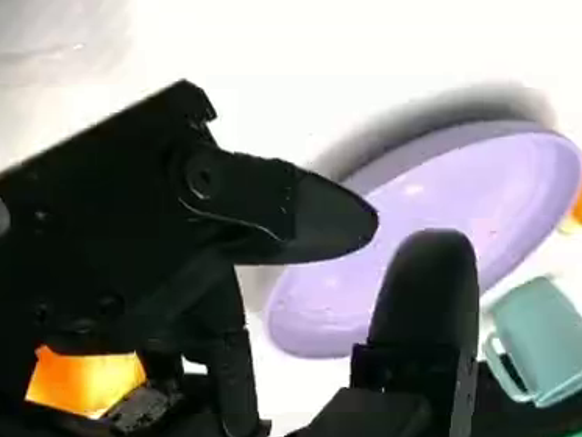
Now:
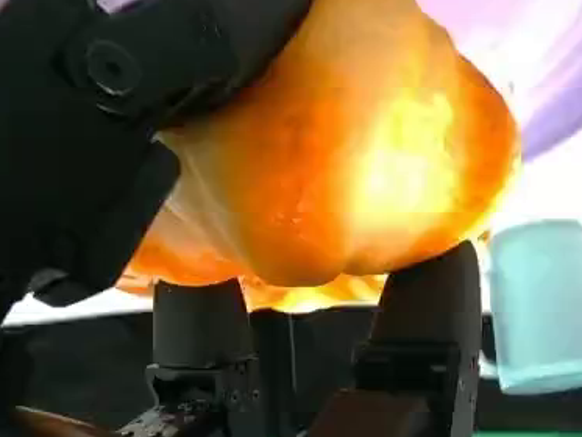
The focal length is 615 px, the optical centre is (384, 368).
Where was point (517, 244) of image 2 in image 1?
[510, 305]
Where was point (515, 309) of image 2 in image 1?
[526, 350]
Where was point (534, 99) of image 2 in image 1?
[507, 235]
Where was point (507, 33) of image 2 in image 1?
[486, 210]
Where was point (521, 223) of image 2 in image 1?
[508, 292]
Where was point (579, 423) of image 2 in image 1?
out of view
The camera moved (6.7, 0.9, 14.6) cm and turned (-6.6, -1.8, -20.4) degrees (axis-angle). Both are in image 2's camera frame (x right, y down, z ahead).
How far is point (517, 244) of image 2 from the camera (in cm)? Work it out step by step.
Match in image 1: (510, 305)
Lens distortion: small
Corrected for the turn = (510, 305) rotated by (6.6, 1.8, 20.4) degrees = (559, 286)
Parallax in x = 559 - 517 = 42 px
Pixels from centre = 559 - 384 = 175 px
Depth = (focal length · move right - pixels from centre · move ahead) / parallax = (615 · 6.7 - 175 · 14.6) / 42 = (4120.5 - 2555) / 42 = 1565.5 / 42 = 37.3 cm
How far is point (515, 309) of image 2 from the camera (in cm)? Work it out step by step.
Match in image 1: (526, 350)
Lens distortion: small
Corrected for the turn = (526, 350) rotated by (6.6, 1.8, 20.4) degrees = (557, 335)
Parallax in x = 557 - 515 = 42 px
Pixels from centre = 557 - 384 = 173 px
Depth = (focal length · move right - pixels from centre · move ahead) / parallax = (615 · 6.7 - 173 · 14.6) / 42 = (4120.5 - 2525.8) / 42 = 1594.7 / 42 = 38.0 cm
